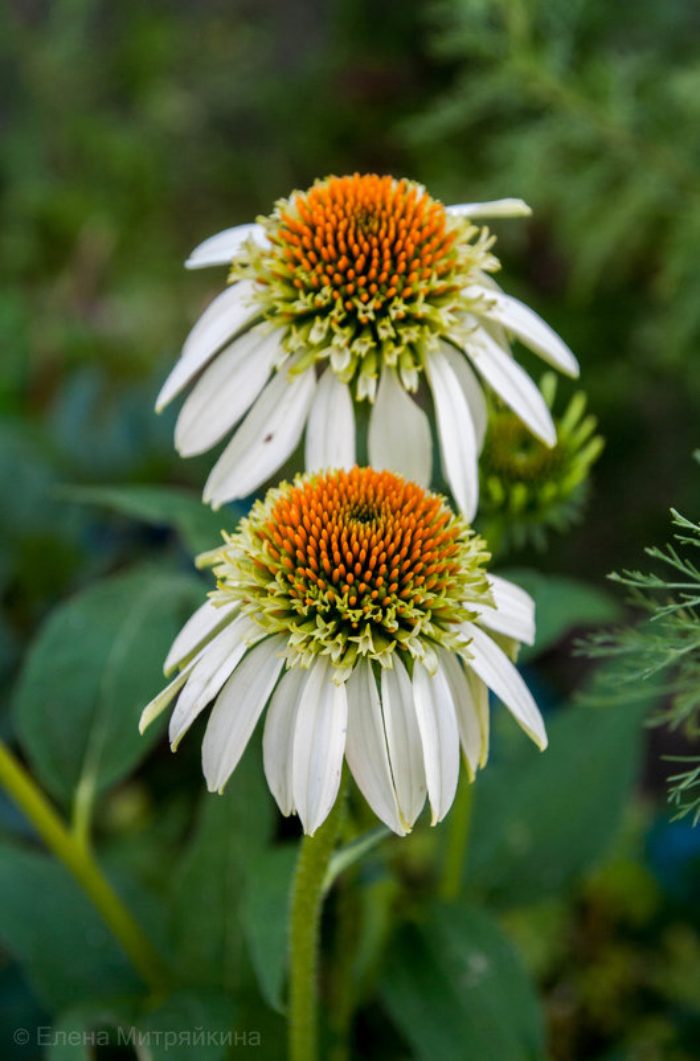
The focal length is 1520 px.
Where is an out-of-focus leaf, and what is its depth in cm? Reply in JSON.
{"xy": [220, 876], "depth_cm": 30.7}
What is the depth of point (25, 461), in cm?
39.6
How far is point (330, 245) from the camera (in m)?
0.253
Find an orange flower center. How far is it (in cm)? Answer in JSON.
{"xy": [363, 541], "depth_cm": 22.4}
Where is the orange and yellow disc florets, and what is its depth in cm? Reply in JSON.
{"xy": [355, 568], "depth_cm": 22.5}
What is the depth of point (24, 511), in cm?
40.0
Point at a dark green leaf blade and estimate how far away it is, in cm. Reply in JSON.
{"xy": [98, 679], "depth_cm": 31.4}
